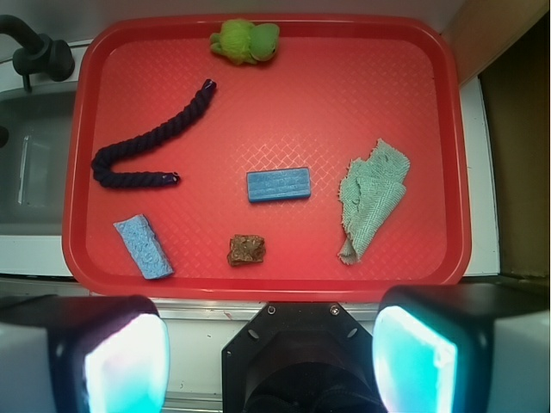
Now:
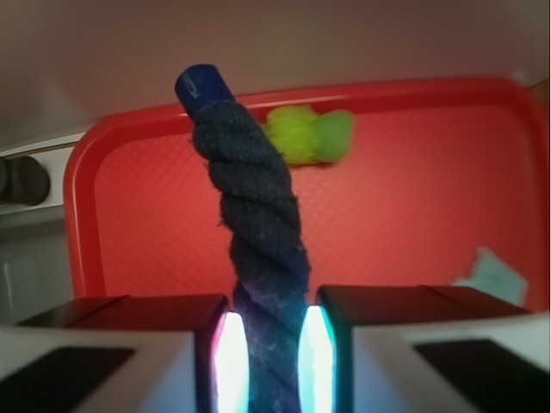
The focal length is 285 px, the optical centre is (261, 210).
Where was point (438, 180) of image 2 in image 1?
[348, 87]
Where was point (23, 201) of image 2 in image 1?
[54, 74]
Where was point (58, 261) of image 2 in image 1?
[67, 119]
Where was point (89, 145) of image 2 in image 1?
[104, 38]
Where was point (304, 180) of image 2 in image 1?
[246, 76]
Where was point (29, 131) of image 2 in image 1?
[69, 30]
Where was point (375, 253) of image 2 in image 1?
[291, 133]
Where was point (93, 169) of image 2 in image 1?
[104, 56]
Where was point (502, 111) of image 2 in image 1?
[410, 45]
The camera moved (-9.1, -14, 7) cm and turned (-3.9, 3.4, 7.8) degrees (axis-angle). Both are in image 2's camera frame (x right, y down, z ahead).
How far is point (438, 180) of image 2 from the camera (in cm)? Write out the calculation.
In image 1: (348, 87)
Lens distortion: small
Corrected for the turn = (348, 87) rotated by (3.9, -3.4, -7.8) degrees = (313, 55)
Shift in x = 313 - 438 = -125 px
Pixels from centre = 313 - 261 = 52 px
Depth = (focal length · move right - pixels from centre · move ahead) / shift = (285 · (-9.1) - 52 · 7) / (-125) = (-2593.5 - 364) / (-125) = -2957.5 / (-125) = 23.7 cm
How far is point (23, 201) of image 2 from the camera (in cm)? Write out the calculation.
In image 1: (54, 74)
Lens distortion: too large to triangulate
Depth ≈ 21.6 cm
